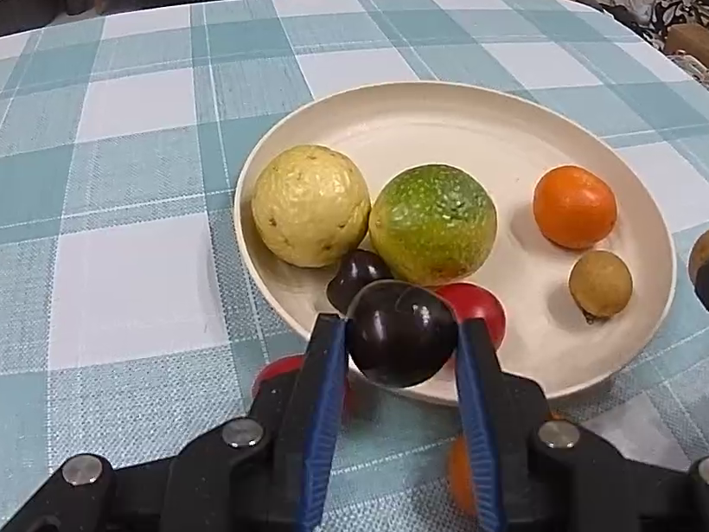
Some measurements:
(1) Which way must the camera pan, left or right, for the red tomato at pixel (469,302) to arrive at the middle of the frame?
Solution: right
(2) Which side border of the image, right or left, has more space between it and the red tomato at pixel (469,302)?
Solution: left
